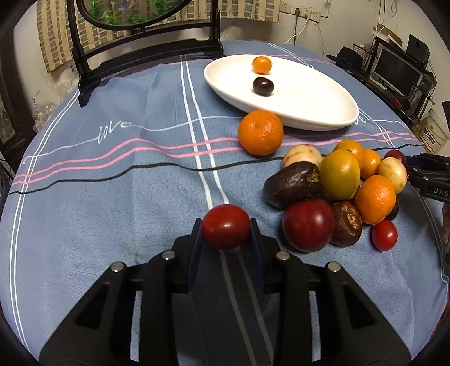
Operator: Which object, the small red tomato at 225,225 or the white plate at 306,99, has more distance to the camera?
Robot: the white plate
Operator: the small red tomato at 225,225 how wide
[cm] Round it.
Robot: 3 cm
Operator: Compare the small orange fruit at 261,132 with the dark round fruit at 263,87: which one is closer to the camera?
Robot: the small orange fruit
